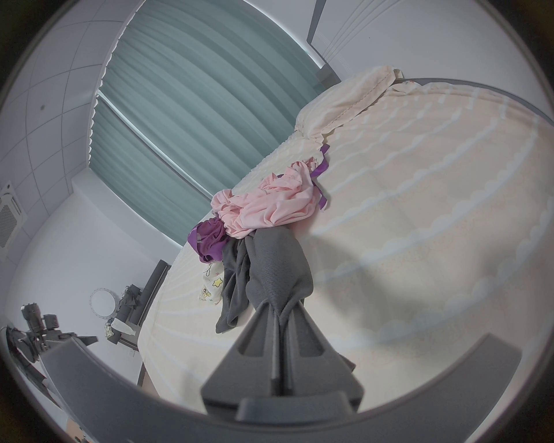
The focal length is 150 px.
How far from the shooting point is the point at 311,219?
0.850 ft

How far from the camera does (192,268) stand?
0.65m

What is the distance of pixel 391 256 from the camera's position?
128 millimetres

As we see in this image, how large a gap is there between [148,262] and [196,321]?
2.86 metres

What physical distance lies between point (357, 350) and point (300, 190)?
255 millimetres

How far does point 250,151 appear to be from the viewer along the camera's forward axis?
1440 mm

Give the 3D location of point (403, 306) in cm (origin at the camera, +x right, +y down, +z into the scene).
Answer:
(10.8, 7.2, 9.3)

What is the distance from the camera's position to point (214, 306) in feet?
0.99

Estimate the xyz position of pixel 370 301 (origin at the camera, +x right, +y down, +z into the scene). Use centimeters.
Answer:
(8.9, 7.6, 11.7)

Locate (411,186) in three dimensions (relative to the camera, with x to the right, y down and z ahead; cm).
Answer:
(17.5, -4.6, 15.0)

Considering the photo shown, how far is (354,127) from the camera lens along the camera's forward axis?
36.3 cm

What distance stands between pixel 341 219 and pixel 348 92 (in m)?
0.49

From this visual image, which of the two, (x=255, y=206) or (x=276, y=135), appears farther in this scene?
(x=276, y=135)

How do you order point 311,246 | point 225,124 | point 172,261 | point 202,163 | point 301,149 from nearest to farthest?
1. point 311,246
2. point 301,149
3. point 225,124
4. point 202,163
5. point 172,261

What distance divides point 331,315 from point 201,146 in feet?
5.89

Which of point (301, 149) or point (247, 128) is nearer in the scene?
point (301, 149)

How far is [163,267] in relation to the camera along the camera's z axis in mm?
2213

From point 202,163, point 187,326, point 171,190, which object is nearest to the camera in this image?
point 187,326

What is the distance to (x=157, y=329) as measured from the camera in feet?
1.69

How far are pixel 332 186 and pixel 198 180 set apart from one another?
1.84m

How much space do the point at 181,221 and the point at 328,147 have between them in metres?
2.53

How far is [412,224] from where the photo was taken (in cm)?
12.6

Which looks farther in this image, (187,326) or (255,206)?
(187,326)
